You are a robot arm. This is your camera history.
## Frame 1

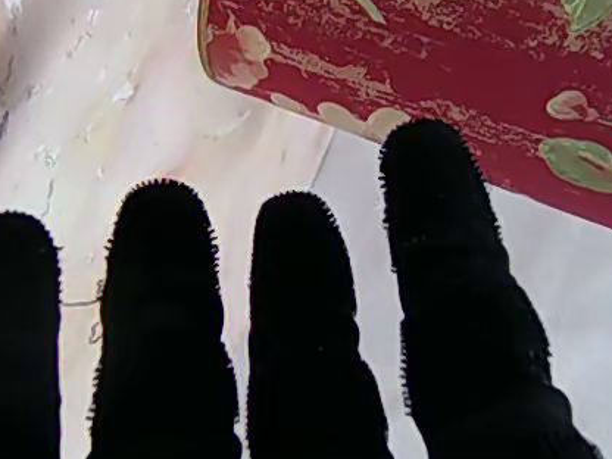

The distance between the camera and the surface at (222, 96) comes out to 13.6 inches.
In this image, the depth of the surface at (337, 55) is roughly 10.5 inches.
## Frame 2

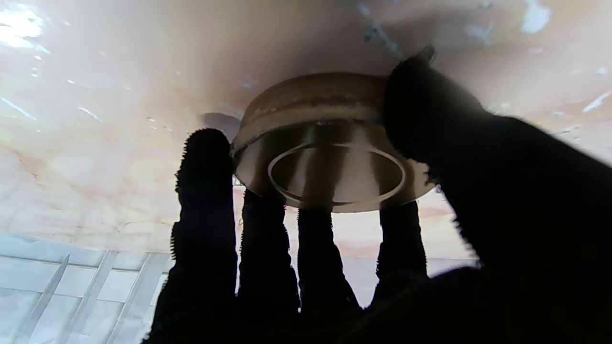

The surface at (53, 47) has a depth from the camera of 3.3 inches.
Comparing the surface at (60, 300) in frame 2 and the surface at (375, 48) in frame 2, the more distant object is the surface at (60, 300) in frame 2.
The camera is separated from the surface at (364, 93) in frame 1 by 10.6 inches.
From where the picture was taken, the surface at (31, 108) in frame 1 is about 8.5 inches away.
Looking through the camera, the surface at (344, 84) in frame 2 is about 3.5 inches away.
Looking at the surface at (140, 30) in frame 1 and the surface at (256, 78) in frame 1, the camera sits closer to the surface at (140, 30) in frame 1.
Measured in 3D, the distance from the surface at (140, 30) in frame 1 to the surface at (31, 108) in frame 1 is 2.2 inches.
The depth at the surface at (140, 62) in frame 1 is 10.4 inches.
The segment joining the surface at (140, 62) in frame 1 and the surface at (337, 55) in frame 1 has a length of 2.6 inches.
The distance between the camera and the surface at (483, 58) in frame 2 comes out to 3.3 inches.
